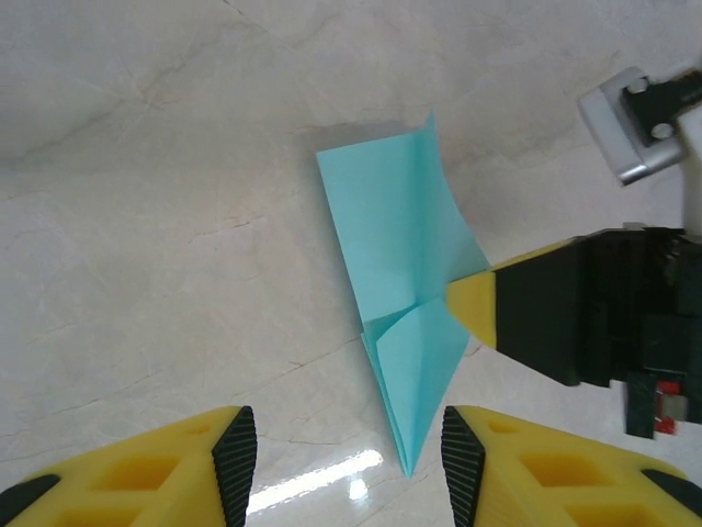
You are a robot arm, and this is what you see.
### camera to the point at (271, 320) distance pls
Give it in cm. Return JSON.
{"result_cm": 22.3}

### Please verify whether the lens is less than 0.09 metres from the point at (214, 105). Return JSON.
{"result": false}

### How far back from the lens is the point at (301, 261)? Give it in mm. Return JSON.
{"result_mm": 232}

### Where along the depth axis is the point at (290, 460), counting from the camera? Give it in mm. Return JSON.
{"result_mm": 225}

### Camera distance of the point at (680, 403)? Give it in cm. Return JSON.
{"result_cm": 14.0}

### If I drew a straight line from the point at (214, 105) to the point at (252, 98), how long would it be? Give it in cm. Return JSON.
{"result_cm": 2.1}

